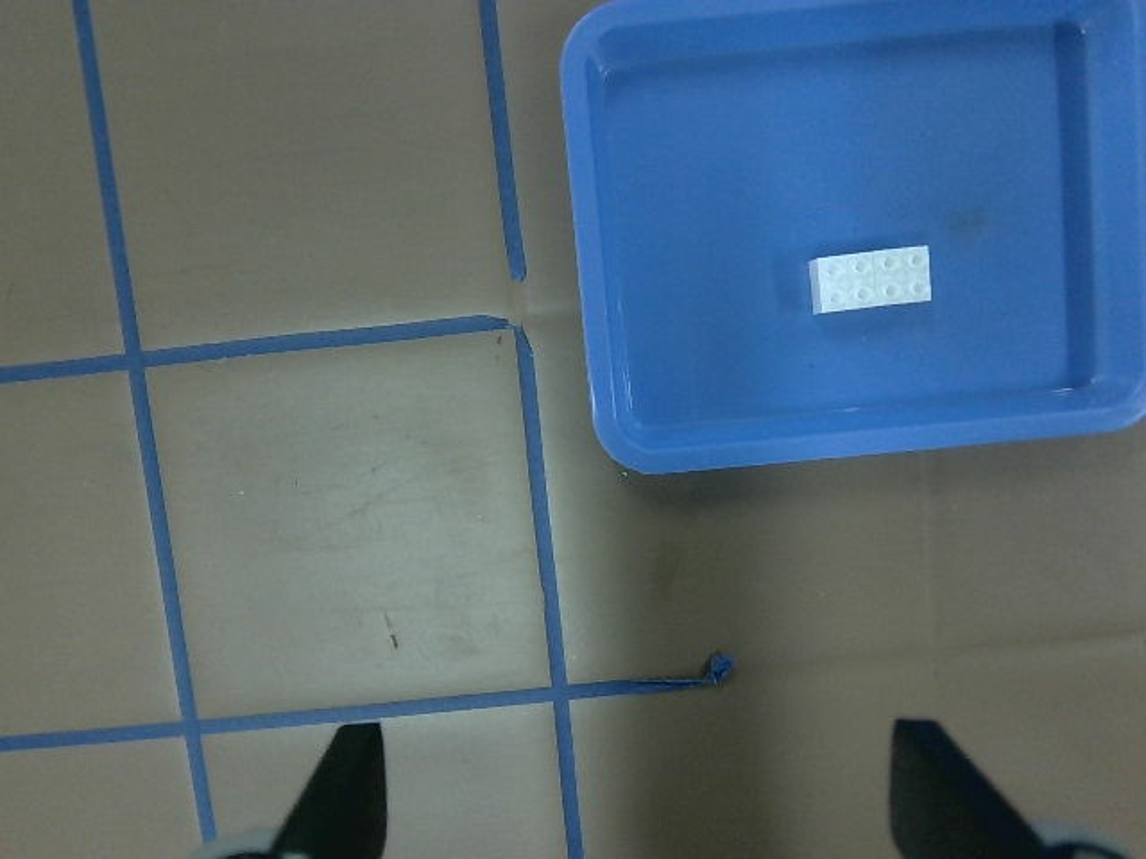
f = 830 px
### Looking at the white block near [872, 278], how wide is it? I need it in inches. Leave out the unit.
1.2

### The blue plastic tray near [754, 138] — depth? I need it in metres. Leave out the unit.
0.496

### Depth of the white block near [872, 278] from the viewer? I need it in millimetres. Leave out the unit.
486

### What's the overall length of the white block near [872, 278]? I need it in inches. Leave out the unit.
2.6

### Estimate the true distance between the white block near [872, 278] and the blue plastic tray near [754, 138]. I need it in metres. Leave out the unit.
0.109

